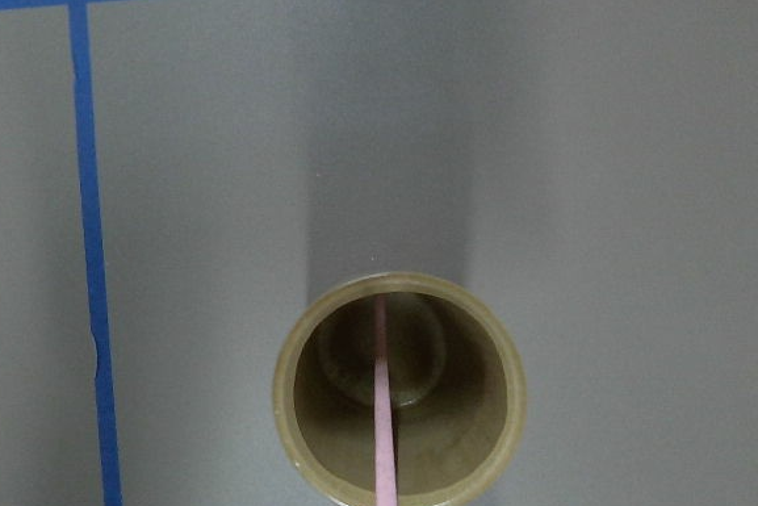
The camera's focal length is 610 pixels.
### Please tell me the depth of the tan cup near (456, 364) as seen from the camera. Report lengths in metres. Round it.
0.28

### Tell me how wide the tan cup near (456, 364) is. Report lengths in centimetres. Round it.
8

